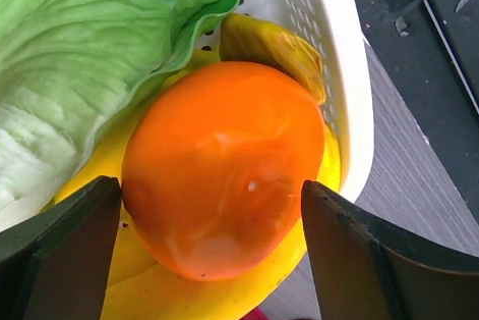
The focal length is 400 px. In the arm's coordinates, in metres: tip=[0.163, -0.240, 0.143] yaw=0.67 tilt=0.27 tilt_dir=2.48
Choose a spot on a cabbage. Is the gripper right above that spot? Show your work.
Cabbage: pixel (47, 6)
Going straight down, the gripper lands at: (209, 185)
Error right in the image: about -0.050 m
Error up in the image: about 0.064 m
Image right, in the arm's axes = (cos(yaw), sin(yaw)) = (cos(0.67), sin(0.67)) = (0.784, 0.621)
Image up, in the arm's axes = (-sin(yaw), cos(yaw)) = (-0.621, 0.784)
Move = error right * image right + error up * image up = -0.050 * (0.784, 0.621) + 0.064 * (-0.621, 0.784) = (-0.079, 0.019) m
Goal = tip + move = (0.163, -0.240) + (-0.079, 0.019) = (0.084, -0.221) m
Length of the move = sqrt((-0.079)^2 + 0.019^2) = 0.081 m
Lined up (within 0.02 m)? 0.081 >= 0.02, so no
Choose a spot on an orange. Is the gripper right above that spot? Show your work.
Orange: pixel (223, 152)
Going straight down, the gripper lands at: (209, 185)
Error right in the image: about 0.005 m
Error up in the image: about 0.023 m
Image right, in the arm's axes = (cos(yaw), sin(yaw)) = (cos(0.67), sin(0.67)) = (0.784, 0.621)
Image up, in the arm's axes = (-sin(yaw), cos(yaw)) = (-0.621, 0.784)
Move = error right * image right + error up * image up = 0.005 * (0.784, 0.621) + 0.023 * (-0.621, 0.784) = (-0.010, 0.021) m
Goal = tip + move = (0.163, -0.240) + (-0.010, 0.021) = (0.153, -0.219) m
Length of the move = sqrt((-0.010)^2 + 0.021^2) = 0.023 m
Lined up (within 0.02 m)? 0.023 >= 0.02, so no
